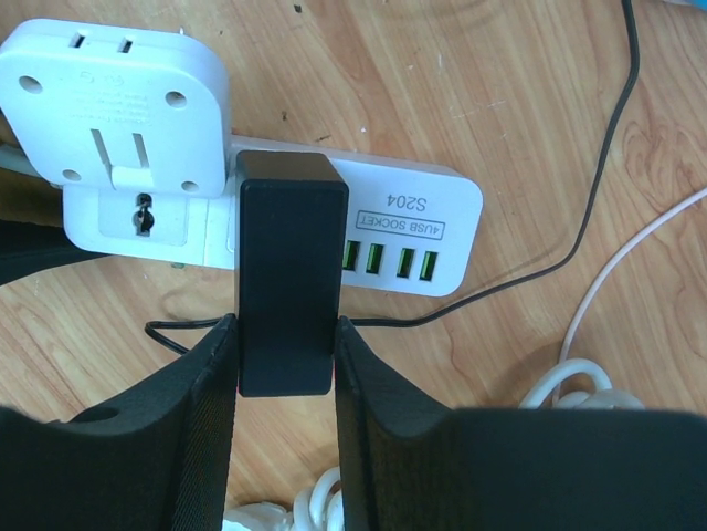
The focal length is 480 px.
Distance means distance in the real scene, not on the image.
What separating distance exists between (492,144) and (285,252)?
117 mm

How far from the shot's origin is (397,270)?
7.54 inches

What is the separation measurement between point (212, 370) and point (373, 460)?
47mm

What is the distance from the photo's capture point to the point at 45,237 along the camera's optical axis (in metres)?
0.18

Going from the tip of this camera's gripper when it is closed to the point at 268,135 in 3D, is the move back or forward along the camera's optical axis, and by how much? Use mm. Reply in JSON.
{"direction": "forward", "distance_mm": 50}

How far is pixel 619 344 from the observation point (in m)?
0.25

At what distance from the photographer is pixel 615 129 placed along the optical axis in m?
0.21

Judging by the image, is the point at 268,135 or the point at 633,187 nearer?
the point at 268,135

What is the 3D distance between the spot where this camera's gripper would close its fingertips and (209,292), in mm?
87

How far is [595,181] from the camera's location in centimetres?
21.7

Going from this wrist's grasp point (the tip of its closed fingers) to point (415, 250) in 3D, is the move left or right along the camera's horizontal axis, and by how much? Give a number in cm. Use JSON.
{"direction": "right", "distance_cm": 4.4}

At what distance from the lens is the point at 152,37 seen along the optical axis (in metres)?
0.13

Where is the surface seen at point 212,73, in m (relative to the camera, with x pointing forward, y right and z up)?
(0.128, -0.039, 0.053)

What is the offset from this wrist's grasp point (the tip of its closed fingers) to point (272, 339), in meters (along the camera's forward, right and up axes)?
(-0.006, -0.004, -0.003)

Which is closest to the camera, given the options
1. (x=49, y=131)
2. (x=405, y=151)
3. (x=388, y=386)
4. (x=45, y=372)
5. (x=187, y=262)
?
(x=388, y=386)

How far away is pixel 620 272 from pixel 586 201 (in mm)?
40

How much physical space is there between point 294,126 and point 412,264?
7.6cm

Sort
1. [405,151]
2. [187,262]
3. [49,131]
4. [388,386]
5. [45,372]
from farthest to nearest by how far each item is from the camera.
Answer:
[45,372] → [405,151] → [187,262] → [49,131] → [388,386]

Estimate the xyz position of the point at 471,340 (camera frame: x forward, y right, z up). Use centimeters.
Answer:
(24.1, 5.7, -3.7)

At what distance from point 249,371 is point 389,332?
105mm

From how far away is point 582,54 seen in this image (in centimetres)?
19.9

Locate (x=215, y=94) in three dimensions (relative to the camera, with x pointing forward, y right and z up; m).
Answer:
(0.129, -0.038, 0.048)

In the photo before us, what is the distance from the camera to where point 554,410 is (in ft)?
0.12

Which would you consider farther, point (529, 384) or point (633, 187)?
point (529, 384)

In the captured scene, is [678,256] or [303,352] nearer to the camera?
[303,352]

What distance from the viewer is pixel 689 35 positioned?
7.89 inches

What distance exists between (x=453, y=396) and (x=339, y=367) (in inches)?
5.57
